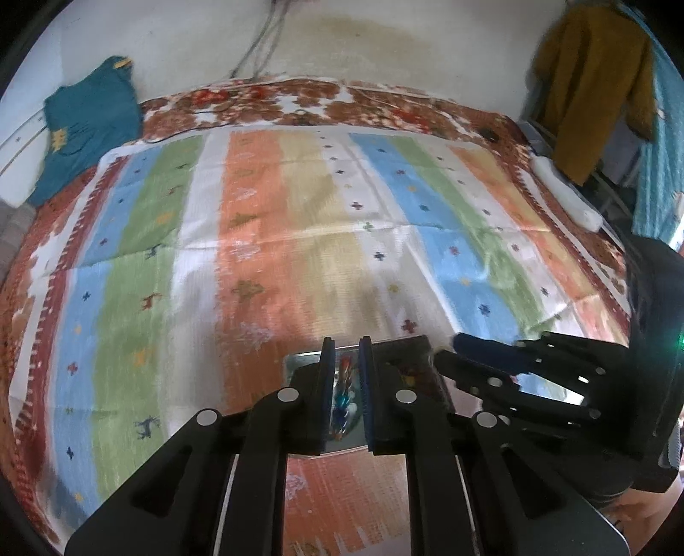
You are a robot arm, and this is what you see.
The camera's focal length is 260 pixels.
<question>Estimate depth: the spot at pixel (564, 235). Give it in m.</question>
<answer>0.598 m.</answer>
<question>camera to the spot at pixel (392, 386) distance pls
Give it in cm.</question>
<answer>8.1 cm.</answer>
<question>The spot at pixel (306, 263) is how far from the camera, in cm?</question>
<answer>35.5 cm.</answer>
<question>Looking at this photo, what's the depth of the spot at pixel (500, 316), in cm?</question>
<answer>35.9 cm.</answer>
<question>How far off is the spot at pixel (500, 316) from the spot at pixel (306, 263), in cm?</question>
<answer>30.7 cm.</answer>
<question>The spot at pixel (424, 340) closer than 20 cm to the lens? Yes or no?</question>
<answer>No.</answer>
